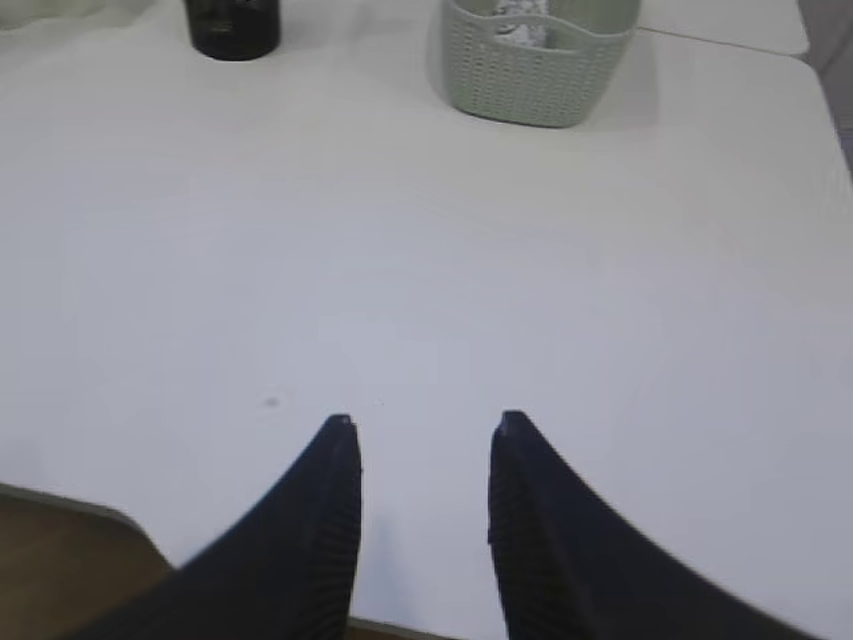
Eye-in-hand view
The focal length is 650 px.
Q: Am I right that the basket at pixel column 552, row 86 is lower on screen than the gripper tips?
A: no
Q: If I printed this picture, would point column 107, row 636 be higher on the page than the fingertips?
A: no
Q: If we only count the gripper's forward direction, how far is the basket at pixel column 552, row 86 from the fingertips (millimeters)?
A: 427
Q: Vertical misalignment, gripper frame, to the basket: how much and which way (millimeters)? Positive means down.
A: -10
